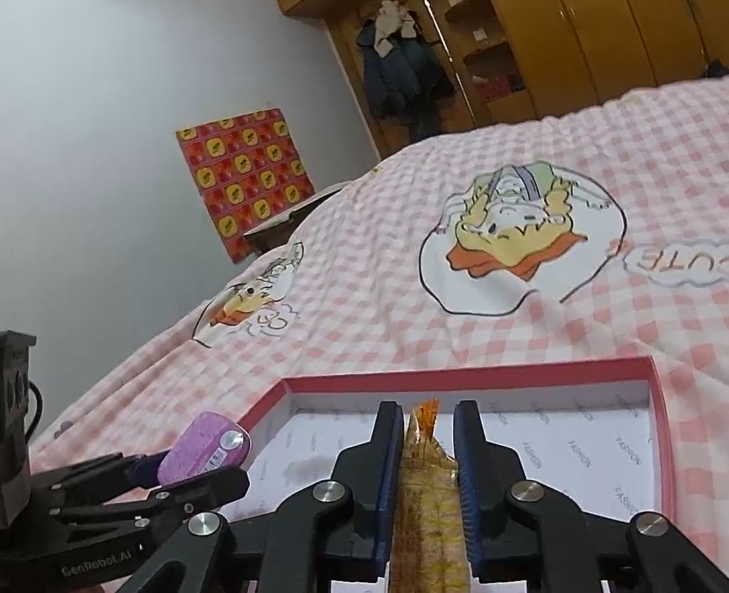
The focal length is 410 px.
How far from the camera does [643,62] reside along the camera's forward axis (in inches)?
66.46

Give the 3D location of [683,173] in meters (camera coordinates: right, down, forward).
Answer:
(0.397, -0.164, 0.384)

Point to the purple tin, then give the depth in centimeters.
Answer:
[205, 446], 20.5 centimeters

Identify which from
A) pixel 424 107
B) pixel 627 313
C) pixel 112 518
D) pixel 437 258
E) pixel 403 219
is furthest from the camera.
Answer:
pixel 424 107

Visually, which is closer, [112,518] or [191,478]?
[112,518]

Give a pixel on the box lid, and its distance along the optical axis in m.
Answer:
[654, 396], 0.165 m

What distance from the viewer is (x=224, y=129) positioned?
7.036 ft

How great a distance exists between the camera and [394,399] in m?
0.282

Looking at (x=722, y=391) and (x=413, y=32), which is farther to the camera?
(x=413, y=32)

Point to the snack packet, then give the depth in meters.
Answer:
(427, 566), 0.085 meters

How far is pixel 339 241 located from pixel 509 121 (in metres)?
2.335

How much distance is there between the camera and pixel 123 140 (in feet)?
5.298

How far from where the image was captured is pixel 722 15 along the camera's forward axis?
1.240 m

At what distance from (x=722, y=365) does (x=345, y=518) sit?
22.5 cm

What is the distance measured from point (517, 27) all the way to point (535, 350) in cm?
249.2

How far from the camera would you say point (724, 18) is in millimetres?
1247

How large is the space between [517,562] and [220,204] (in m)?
2.249

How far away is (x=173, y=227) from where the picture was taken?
1.838 metres

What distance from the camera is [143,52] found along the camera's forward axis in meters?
1.685

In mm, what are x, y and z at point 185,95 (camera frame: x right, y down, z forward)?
(-1032, -1097, 1922)
